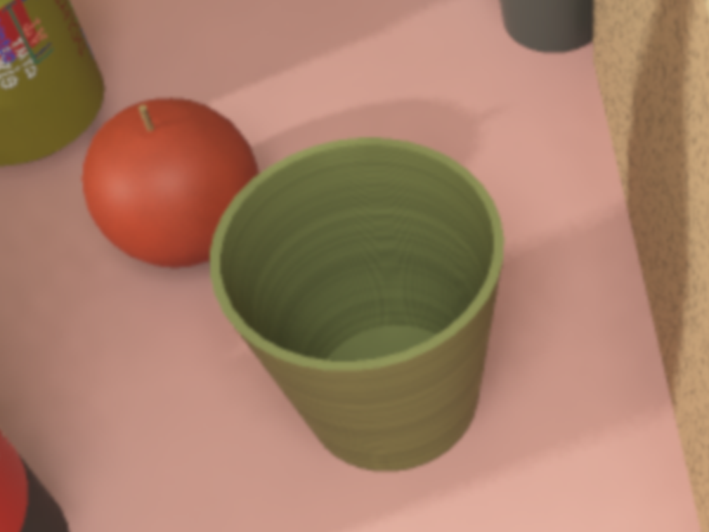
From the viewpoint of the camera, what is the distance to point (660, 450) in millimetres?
422

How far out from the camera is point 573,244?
1.576 ft

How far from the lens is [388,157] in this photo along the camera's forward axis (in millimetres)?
409

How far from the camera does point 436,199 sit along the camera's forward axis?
412mm

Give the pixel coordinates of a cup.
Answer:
(367, 292)

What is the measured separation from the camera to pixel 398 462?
425mm
